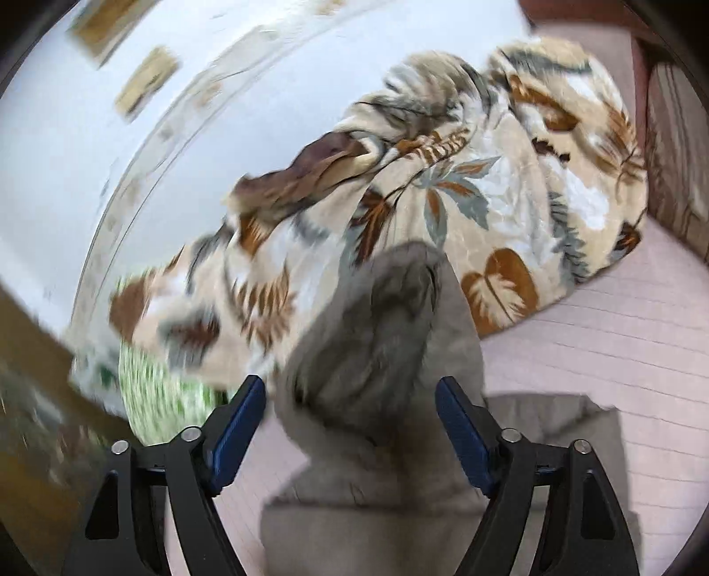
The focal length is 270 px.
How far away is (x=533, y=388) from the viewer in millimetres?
284

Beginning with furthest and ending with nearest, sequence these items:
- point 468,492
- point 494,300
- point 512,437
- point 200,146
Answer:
point 200,146 → point 494,300 → point 468,492 → point 512,437

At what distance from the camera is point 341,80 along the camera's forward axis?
38.3 centimetres

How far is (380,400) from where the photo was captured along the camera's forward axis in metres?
0.354

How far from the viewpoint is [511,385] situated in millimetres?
309

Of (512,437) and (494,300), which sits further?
(494,300)

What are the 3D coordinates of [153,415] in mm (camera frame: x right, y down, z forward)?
(-422, 237, 438)

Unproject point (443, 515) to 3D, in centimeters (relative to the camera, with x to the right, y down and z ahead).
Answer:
(10.7, 24.0, 23.0)

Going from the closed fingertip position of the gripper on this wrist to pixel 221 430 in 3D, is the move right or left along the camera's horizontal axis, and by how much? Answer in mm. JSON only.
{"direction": "left", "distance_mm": 43}

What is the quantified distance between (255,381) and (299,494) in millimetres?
352

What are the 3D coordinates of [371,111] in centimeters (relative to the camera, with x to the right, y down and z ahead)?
(3.2, -29.2, 33.6)

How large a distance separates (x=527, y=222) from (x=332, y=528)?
17.49 inches

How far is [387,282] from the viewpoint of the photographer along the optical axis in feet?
0.769

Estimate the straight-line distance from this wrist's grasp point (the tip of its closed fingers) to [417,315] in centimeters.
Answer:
15.8

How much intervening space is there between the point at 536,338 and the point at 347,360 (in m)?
0.274

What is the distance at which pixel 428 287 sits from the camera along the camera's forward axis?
9.78 inches

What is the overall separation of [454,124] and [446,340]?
13.18 inches

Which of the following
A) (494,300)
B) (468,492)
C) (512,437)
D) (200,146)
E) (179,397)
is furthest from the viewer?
(200,146)

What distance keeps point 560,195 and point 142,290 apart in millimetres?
807

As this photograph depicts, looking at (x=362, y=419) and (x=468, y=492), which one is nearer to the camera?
(x=468, y=492)

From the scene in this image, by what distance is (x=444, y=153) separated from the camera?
33.0cm

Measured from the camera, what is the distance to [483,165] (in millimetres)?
292

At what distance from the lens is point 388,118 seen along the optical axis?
0.334m

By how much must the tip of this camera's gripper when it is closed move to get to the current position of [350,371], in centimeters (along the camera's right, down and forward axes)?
(-0.1, 3.7, 16.6)

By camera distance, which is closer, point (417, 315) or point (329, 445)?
point (417, 315)

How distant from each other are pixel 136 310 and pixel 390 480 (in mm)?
613

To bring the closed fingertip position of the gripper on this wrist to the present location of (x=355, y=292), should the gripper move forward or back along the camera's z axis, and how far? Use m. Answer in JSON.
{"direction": "forward", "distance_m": 0.094}
